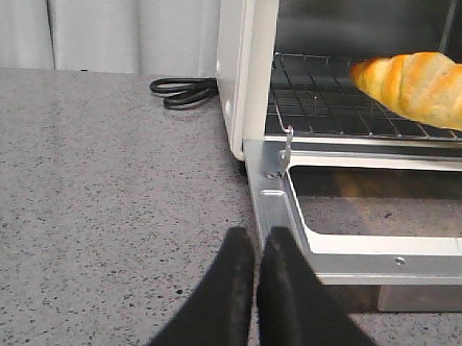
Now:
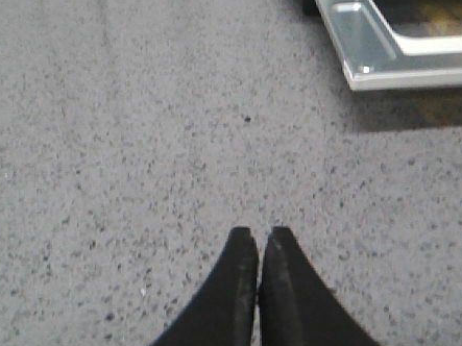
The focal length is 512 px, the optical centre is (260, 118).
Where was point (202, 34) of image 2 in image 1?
[149, 187]
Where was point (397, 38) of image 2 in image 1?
[308, 233]
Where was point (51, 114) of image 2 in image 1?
[4, 270]
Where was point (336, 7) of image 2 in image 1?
[263, 192]
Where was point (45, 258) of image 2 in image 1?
out of view
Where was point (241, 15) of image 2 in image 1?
[185, 167]
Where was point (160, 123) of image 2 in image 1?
[102, 288]
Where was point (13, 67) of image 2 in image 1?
out of view
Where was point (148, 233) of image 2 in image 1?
out of view
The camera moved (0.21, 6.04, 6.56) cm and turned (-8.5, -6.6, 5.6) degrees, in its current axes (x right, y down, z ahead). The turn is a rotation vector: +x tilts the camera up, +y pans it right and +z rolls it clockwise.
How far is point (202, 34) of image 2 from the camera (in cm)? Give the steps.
Match in image 1: (149, 187)
Lens distortion: small
Corrected for the turn = (149, 187) rotated by (8.5, 6.6, -5.6) degrees = (214, 117)
Parallax in y = 117 − 34 = 83 px
Pixels from centre = 117 − 118 = -1 px
Depth = (focal length × move down − pixels from centre × move ahead) / parallax = (512 × 6.04 − (-1) × 6.56) / 83 = (3092.48 − (-6.56)) / 83 = 3099.04 / 83 = 37.3 cm
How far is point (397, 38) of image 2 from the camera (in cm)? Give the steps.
Match in image 1: (308, 233)
Lens distortion: small
Corrected for the turn = (308, 233) rotated by (8.5, 6.6, -5.6) degrees = (374, 149)
Parallax in y = 149 − 38 = 111 px
Pixels from centre = 149 − 118 = 31 px
Depth = (focal length × move down − pixels from centre × move ahead) / parallax = (512 × 6.04 − 31 × 6.56) / 111 = (3092.48 − 203.36) / 111 = 2889.12 / 111 = 26.0 cm
